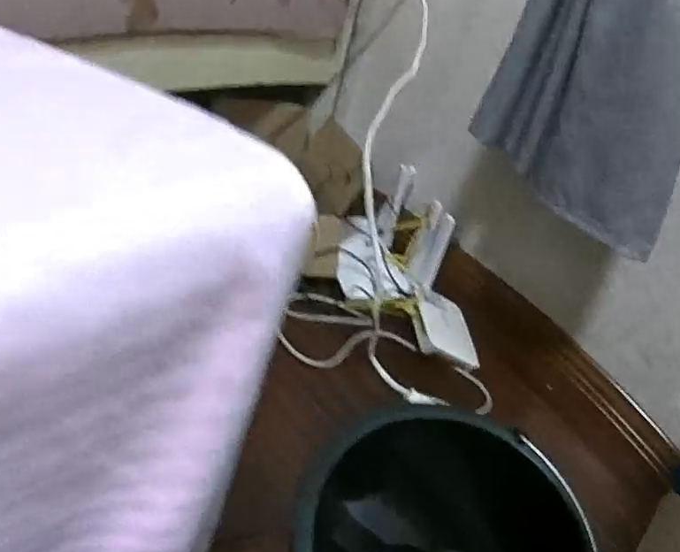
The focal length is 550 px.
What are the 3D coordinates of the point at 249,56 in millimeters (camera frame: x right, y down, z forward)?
(-130, -382, 870)

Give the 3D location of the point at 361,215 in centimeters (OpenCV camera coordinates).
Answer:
(4.7, -12.7, 113.3)

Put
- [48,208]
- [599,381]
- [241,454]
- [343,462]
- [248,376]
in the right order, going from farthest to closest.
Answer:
[599,381]
[241,454]
[343,462]
[248,376]
[48,208]

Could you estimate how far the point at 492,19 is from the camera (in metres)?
0.845

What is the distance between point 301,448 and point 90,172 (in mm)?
540

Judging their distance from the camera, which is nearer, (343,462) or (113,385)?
(113,385)

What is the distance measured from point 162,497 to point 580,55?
69.7 cm

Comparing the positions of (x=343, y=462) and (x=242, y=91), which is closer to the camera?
(x=343, y=462)

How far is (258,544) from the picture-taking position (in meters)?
0.510

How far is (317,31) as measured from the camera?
0.942 metres

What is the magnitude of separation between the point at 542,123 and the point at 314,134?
51.1cm

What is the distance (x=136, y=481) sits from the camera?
6.38 inches

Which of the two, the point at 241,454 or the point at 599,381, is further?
the point at 599,381

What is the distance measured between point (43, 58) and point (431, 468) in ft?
1.345

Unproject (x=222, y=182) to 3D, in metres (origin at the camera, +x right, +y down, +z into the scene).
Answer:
(-0.035, -0.029, 0.164)

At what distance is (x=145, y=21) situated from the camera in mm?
684

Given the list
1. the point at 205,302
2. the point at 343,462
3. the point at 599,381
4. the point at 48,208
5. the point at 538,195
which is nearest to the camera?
the point at 48,208

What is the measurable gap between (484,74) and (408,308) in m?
0.438

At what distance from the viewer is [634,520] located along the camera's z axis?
2.353 ft

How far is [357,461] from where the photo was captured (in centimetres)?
38.4

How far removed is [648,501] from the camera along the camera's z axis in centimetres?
76.0

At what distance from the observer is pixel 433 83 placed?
0.965 m

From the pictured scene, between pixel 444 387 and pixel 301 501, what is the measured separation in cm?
53.4
